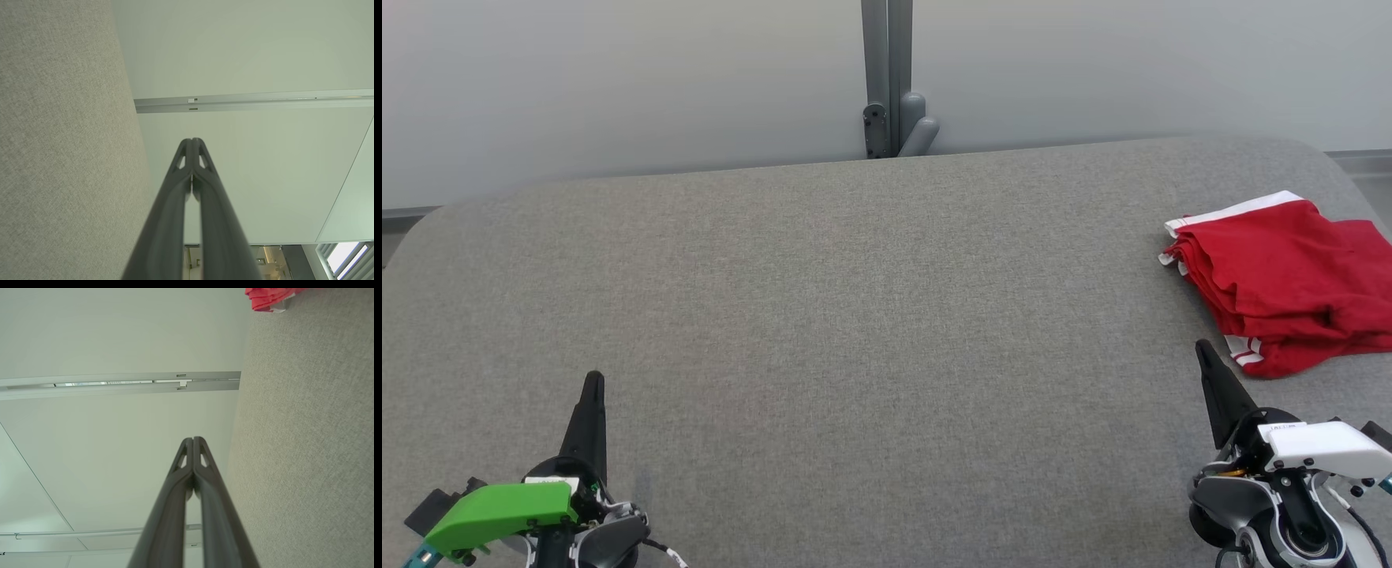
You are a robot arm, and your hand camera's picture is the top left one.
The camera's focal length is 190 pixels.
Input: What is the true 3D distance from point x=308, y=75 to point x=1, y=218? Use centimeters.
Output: 81.0 cm
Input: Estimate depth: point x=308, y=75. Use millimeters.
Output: 645 mm
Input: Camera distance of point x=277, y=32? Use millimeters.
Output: 584 mm
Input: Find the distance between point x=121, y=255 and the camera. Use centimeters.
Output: 32.3 cm
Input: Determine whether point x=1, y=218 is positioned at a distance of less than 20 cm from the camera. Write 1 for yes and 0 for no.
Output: 1
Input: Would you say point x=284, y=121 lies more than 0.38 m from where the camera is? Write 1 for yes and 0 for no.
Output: 1
